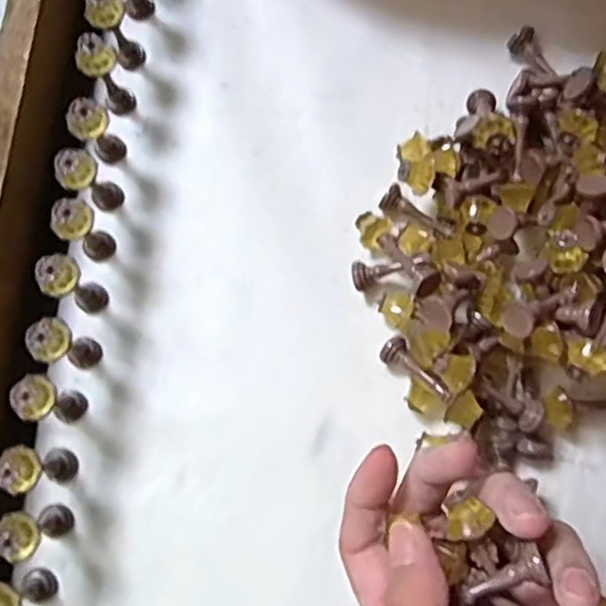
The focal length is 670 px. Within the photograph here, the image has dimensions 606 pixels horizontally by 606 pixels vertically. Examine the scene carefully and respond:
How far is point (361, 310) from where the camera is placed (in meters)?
0.335

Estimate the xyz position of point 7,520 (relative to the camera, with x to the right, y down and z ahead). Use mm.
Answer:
(-121, 89, 281)

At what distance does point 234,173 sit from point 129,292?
8.2 centimetres

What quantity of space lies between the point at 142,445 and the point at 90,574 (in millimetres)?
62

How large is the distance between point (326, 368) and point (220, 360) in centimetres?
5.2

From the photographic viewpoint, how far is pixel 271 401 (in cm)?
32.6

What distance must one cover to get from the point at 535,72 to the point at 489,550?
237 millimetres

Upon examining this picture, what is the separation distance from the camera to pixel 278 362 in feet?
1.081

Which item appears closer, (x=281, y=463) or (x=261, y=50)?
(x=281, y=463)

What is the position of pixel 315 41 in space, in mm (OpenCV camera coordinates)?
(7, -140, 356)

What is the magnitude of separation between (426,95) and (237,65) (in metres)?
0.102

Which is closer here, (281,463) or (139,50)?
(281,463)

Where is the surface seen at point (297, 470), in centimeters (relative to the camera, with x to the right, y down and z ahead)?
(-0.3, 7.9, 32.1)

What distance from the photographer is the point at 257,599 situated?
0.312 metres

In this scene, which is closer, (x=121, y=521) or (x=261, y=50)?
(x=121, y=521)

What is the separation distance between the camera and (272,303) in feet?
1.099

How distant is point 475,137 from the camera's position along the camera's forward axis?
310 millimetres

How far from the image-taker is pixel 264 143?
0.354m

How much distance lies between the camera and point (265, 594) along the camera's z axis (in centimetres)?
31.2

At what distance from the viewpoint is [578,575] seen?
0.721ft

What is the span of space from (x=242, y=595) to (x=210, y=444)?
0.069 metres
